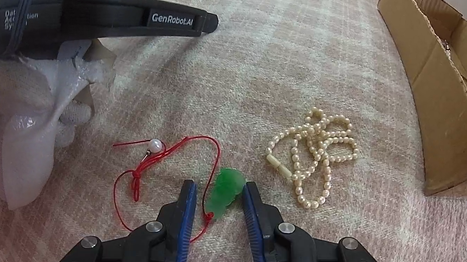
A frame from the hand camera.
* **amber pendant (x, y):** not found
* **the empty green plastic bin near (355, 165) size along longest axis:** can't see any empty green plastic bin
